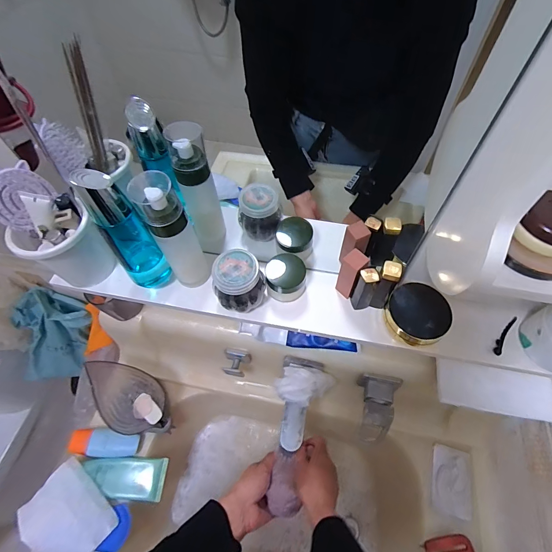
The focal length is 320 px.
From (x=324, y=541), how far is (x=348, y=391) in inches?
8.48

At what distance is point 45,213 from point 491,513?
0.768 m

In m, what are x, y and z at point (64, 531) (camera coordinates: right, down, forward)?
(-0.317, 0.379, 0.532)

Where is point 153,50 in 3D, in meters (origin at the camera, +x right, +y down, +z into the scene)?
(-0.656, -1.218, 1.652)

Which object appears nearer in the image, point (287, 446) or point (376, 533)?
point (287, 446)

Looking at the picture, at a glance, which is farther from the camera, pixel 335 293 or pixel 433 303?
pixel 335 293

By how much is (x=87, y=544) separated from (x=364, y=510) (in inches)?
18.94

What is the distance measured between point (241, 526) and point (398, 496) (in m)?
0.349

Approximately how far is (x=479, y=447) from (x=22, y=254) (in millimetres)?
743

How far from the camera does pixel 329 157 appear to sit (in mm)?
908

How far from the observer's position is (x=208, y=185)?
410mm

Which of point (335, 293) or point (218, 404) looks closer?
point (335, 293)

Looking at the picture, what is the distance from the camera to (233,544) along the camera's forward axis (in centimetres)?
45.6

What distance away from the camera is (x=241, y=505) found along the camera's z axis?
0.487 meters

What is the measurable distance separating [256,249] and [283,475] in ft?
1.186

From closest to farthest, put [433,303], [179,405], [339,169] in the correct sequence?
1. [433,303]
2. [179,405]
3. [339,169]

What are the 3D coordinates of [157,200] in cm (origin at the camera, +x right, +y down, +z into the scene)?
(-11.3, -7.4, 30.8)

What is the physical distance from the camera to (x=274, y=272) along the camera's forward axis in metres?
0.683

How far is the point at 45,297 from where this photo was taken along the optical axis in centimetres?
75.7

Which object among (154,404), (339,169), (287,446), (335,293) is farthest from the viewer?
(339,169)

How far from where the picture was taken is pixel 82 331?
31.35 inches

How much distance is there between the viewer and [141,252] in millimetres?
416

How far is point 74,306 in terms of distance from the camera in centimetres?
80.2
